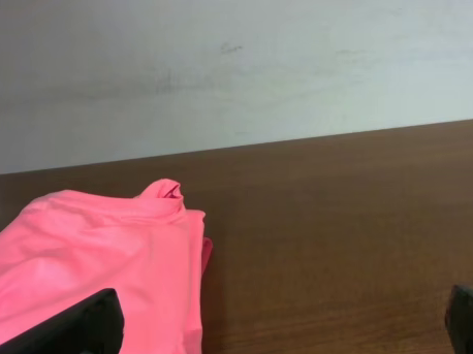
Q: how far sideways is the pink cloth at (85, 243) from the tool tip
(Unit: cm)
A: left by 17.2 cm
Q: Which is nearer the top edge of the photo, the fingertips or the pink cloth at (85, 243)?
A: the pink cloth at (85, 243)
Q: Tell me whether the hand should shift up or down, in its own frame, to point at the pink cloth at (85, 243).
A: down
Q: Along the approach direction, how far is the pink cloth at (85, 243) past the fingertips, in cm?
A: approximately 16.2 cm
